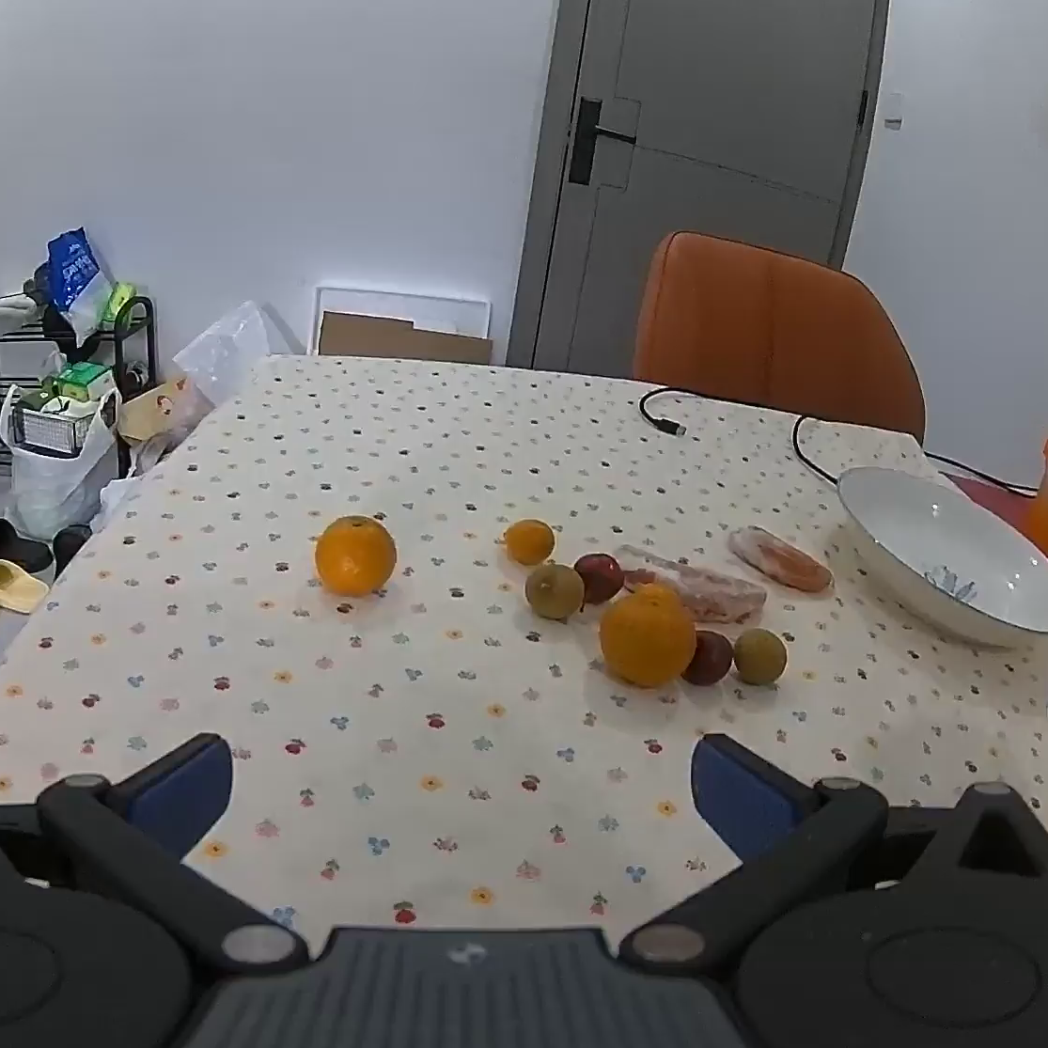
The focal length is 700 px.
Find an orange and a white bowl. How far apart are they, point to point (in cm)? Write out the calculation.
Orange: at (355, 555), depth ~ 32.2 cm
White bowl: at (955, 563), depth ~ 44.0 cm
Difference in the image plane ~ 42.2 cm
Depth difference = 44.0 - 32.2 = 11.8 cm
Total distance = sqrt(difference in the image plane**2 + depth difference**2) = sqrt(42.2**2 + 11.8**2) = 43.8 cm
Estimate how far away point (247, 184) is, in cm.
155.0
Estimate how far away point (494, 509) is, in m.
0.42
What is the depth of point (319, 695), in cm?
27.9
